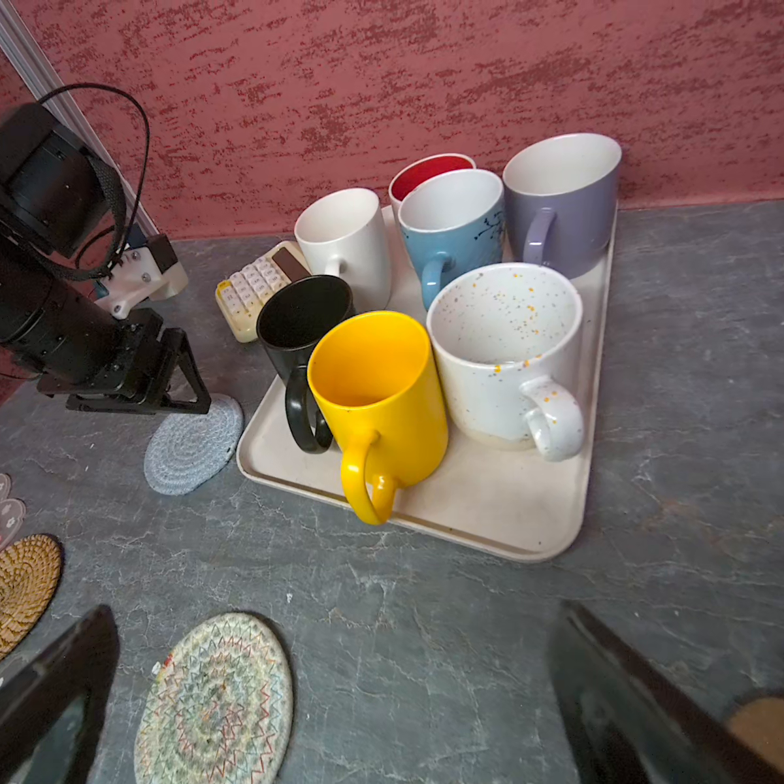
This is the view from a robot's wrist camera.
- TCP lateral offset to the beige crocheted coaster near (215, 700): left by 7 centimeters
